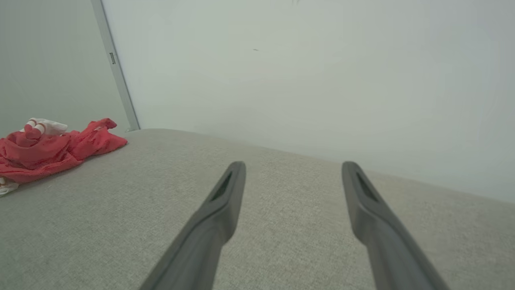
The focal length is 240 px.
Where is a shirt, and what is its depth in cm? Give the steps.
Position in the image: (38, 152)
Opposite edges: (37, 118), (59, 172)
Span in pixels = sqrt((59 - 37)**2 + (172 - 118)**2) = 58 px
True span ~ 8.7 cm
Distance from the camera = focal length * true span / span in pixels = 240 * 8.7 / 58 = 36.0 cm
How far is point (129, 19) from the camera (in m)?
0.751
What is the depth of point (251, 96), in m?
0.626
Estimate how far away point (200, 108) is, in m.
0.742
